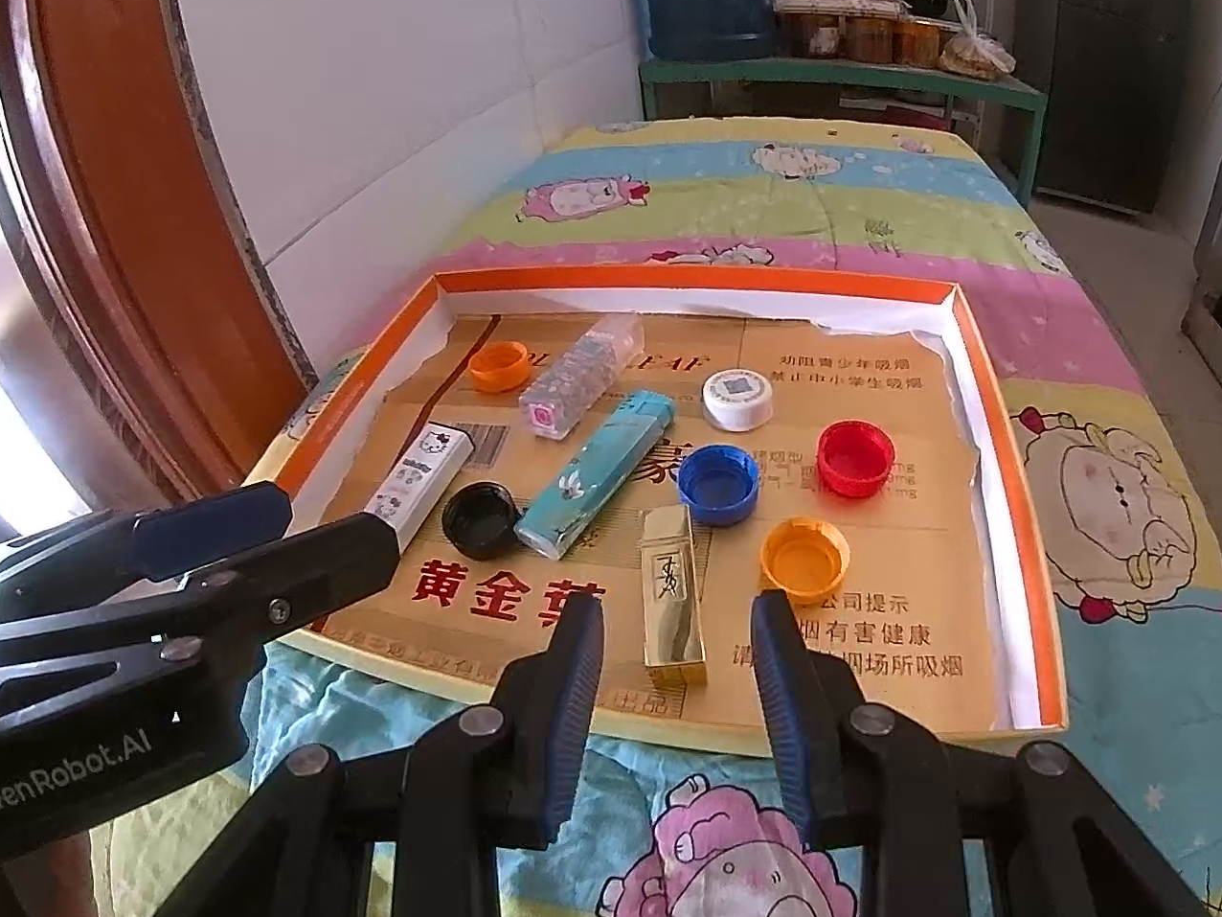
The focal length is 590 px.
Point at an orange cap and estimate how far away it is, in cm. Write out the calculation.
Position in the image: (803, 558)
Opposite edges: (760, 548), (846, 576)
Apparent size = √((846 - 760)² + (576 - 548)²) = 90 px
Real size ≈ 3.2 cm
Distance from the camera = focal length · real size / apparent size = 590 · 3.2 / 90 = 21.0 cm
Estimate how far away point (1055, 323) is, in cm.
30.6
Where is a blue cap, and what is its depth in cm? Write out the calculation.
Position in the image: (718, 483)
Opposite edges: (677, 486), (758, 486)
Apparent size = 758 - 677 = 81 px
Real size ≈ 3.1 cm
Distance from the camera = focal length · real size / apparent size = 590 · 3.1 / 81 = 22.6 cm
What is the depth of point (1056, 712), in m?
0.129
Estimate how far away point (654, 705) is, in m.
0.175
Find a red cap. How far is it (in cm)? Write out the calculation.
Position in the image: (855, 459)
Opposite edges: (816, 458), (895, 462)
Apparent size = √((895 - 816)² + (462 - 458)²) = 79 px
Real size ≈ 3.2 cm
Distance from the camera = focal length · real size / apparent size = 590 · 3.2 / 79 = 23.9 cm
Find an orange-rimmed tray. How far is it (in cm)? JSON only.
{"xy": [697, 286], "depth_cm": 30.3}
